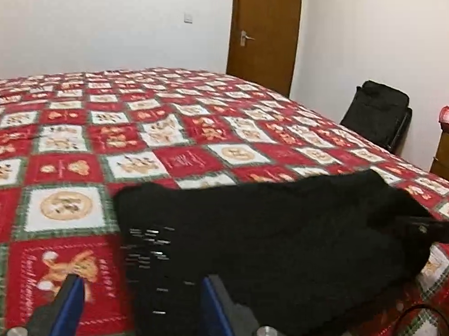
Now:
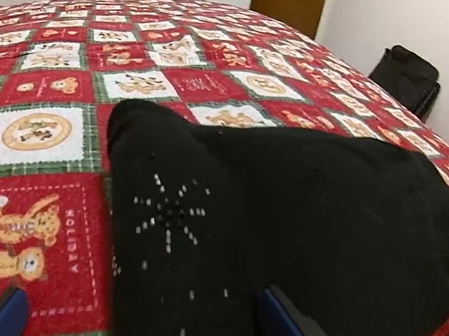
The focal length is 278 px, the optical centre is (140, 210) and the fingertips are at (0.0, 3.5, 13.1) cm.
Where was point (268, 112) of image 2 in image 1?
[238, 178]
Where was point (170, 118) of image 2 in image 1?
[162, 193]
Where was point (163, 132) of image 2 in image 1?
[160, 206]
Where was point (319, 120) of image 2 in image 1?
[281, 177]
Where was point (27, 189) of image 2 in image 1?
[69, 246]
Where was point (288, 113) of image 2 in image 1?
[255, 176]
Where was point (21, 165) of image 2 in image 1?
[61, 230]
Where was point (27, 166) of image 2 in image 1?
[66, 231]
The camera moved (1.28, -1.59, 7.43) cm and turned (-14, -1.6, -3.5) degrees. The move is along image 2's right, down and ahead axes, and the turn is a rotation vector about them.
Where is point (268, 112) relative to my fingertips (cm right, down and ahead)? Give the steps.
Same point in image 1: (238, 178)
Lens distortion: too large to triangulate
Depth by eye ≈ 24.8 cm
Right of the camera ≈ 12.9 cm
Down from the camera ≈ -9.9 cm
Offset = (right, down, depth) - fingertips = (12.9, -9.9, 24.8) - (0.0, 3.5, 13.1) = (12.9, -13.4, 11.7) cm
If I closed now, would that point be between the fingertips? no
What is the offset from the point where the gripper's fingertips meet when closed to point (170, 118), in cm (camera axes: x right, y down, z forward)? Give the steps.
Same point in image 1: (162, 193)
Lens distortion: small
Corrected for the turn = (162, 193) rotated by (14, 1.6, 3.5) degrees = (174, 124)
Shift in y = 124 - 118 = 6 px, too small to triangulate
Depth by eye ≈ 15.4 cm
Right of the camera ≈ 1.7 cm
Down from the camera ≈ -5.3 cm
Offset = (right, down, depth) - fingertips = (1.7, -5.3, 15.4) - (0.0, 3.5, 13.1) = (1.7, -8.8, 2.3) cm
If I closed now, would that point be between the fingertips? no
